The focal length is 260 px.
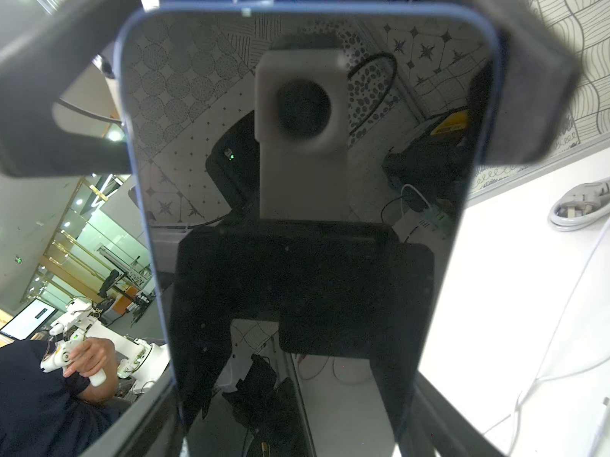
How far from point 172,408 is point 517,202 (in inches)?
22.12

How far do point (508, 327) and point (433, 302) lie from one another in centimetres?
36.8

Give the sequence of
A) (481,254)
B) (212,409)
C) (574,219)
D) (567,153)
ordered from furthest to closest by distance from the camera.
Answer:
(567,153), (481,254), (574,219), (212,409)

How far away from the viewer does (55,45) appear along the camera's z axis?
2.08 inches

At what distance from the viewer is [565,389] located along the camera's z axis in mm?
280

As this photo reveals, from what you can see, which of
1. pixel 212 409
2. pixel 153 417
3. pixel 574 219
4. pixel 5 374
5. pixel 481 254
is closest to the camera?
pixel 153 417

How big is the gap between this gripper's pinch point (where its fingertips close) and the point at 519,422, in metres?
0.325

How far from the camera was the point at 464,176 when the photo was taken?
5.8cm

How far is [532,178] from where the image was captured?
18.63 inches

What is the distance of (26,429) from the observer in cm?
63.2

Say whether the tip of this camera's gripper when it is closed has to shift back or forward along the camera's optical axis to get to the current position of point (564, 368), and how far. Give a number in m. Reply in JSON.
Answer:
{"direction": "forward", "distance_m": 0.195}

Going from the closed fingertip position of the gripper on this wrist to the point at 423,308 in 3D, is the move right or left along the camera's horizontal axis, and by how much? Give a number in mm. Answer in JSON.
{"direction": "right", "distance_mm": 38}

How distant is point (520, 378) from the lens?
0.307 meters

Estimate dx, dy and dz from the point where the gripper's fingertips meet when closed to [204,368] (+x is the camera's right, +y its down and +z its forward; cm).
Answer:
(-2.5, -0.8, -1.8)

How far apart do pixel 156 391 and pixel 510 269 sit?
46.9cm

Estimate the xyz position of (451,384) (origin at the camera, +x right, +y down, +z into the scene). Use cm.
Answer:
(18.5, 18.6, 34.5)

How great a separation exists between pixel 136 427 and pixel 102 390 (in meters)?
0.990

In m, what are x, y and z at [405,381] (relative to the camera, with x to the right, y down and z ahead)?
(0.030, 0.042, 0.079)

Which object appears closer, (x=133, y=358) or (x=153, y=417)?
(x=153, y=417)

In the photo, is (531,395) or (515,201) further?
(515,201)

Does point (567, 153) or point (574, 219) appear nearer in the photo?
point (574, 219)

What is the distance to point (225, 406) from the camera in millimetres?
84

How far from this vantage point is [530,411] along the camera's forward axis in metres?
0.285

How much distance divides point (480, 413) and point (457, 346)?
7.8cm

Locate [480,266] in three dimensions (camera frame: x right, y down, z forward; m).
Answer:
(0.276, 0.055, 0.429)

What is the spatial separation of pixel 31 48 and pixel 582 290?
48.1 cm

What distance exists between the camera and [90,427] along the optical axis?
725mm
